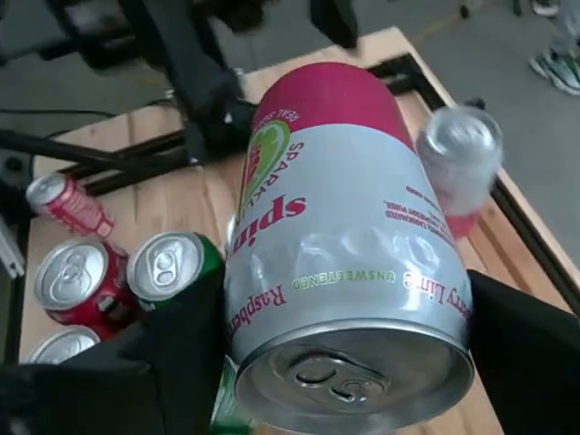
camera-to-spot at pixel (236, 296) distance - 89 millimeters
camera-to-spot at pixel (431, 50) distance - 1964 millimeters
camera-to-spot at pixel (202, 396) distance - 84 millimeters
